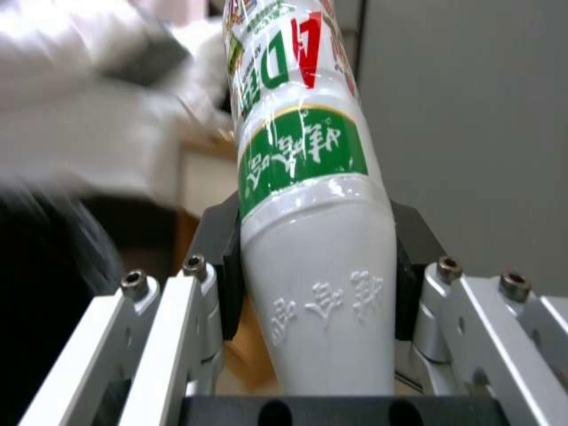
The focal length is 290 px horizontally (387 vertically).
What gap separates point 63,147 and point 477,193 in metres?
0.963

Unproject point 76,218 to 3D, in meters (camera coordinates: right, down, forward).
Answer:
(-0.501, 0.009, 0.691)

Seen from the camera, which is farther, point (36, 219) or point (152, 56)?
point (152, 56)

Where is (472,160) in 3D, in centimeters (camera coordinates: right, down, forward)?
(45.9, -9.8, 69.2)

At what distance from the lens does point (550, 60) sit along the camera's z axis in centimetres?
59.9

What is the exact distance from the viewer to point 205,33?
99.1 cm

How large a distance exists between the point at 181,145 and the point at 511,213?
86.3 centimetres

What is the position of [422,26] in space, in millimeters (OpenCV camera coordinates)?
(363, -366, 741)

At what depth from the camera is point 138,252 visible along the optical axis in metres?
0.843

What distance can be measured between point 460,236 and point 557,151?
0.228 meters

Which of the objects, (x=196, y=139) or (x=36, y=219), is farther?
(x=196, y=139)

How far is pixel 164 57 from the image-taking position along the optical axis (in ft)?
2.881

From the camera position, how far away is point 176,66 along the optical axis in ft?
3.022

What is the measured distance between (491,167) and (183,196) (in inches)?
32.22

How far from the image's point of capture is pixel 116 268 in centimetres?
79.2

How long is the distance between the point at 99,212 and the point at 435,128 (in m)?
0.878

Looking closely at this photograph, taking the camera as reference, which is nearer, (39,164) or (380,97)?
(39,164)

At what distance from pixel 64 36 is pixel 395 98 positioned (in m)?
0.801

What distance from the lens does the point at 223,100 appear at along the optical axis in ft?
3.277

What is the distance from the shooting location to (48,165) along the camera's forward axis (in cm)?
61.5

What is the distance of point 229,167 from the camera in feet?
2.274
